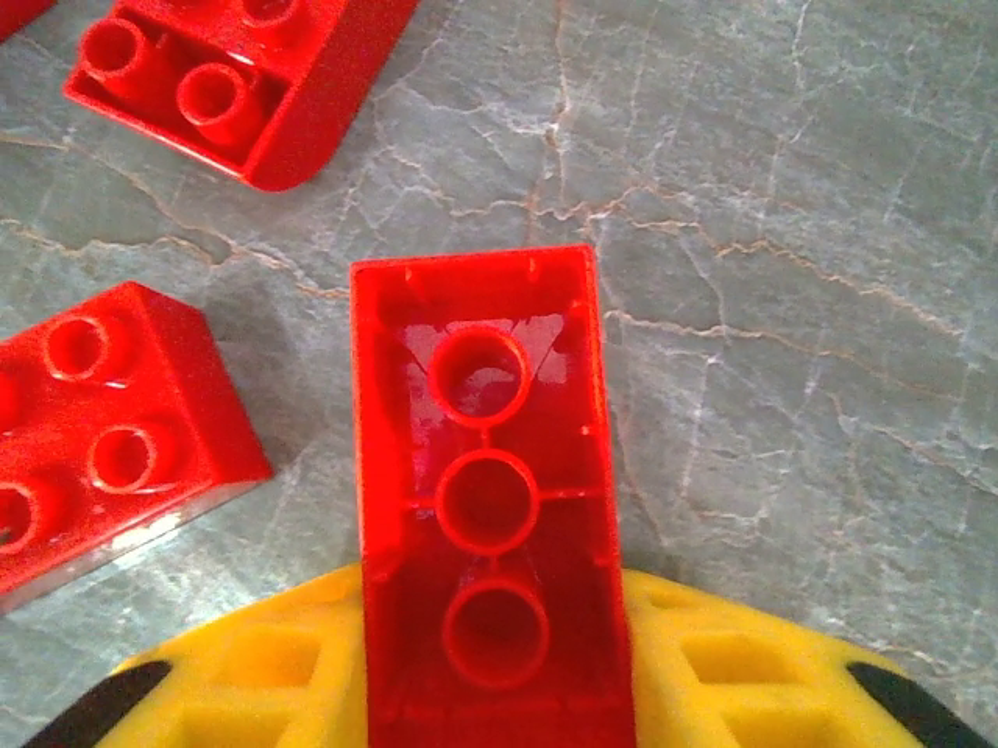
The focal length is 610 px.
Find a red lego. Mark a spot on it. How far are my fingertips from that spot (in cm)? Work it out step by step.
Where the fingertips would meet: pixel (507, 598), depth: about 9.3 cm
Red lego: pixel (496, 624), depth: about 7.8 cm
Forward = object depth - fingertip depth = 7.8 - 9.3 = -1.5 cm
Right of the fingertips: about -0.2 cm
Down from the fingertips: about -0.2 cm
Total distance = sqrt(forward^2 + right^2 + down^2) = sqrt((-1.5)^2 + (-0.2)^2 + (-0.2)^2) = 1.5 cm
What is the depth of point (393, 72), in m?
0.108
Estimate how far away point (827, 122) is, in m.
0.105
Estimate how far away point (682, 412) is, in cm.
9.9
